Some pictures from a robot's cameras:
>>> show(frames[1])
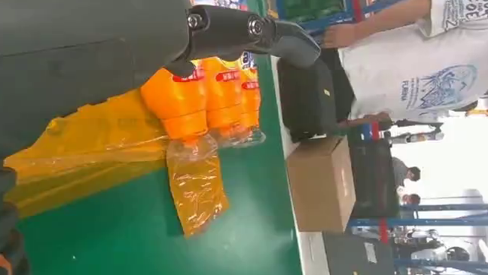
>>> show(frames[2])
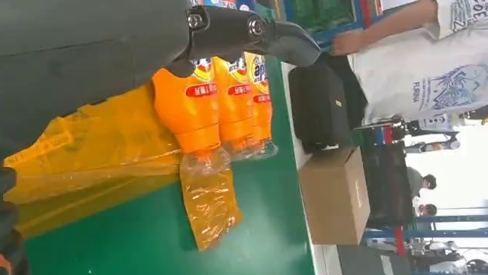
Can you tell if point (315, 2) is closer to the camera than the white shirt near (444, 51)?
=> nope
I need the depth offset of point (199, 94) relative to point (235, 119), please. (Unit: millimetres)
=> -93 millimetres
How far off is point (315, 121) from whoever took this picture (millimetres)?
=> 862 millimetres
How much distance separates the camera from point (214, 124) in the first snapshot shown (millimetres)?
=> 469 millimetres
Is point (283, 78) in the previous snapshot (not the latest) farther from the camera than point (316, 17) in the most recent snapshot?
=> nope
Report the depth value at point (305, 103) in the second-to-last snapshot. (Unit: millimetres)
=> 861 millimetres
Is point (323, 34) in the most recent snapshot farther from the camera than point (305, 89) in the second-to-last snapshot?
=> yep
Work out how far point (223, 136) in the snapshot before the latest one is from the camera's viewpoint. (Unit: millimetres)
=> 479 millimetres
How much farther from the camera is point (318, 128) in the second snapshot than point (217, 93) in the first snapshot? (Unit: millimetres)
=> 414 millimetres
